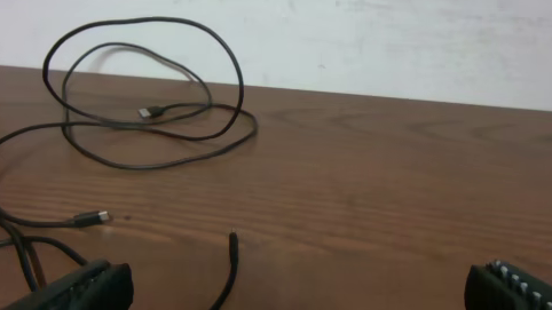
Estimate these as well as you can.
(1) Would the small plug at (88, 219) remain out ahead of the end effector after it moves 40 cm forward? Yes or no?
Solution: no
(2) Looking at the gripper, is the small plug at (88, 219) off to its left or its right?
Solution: left
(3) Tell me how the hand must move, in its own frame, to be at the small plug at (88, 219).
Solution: left 18.6 cm, then down 12.4 cm, then forward 19.3 cm
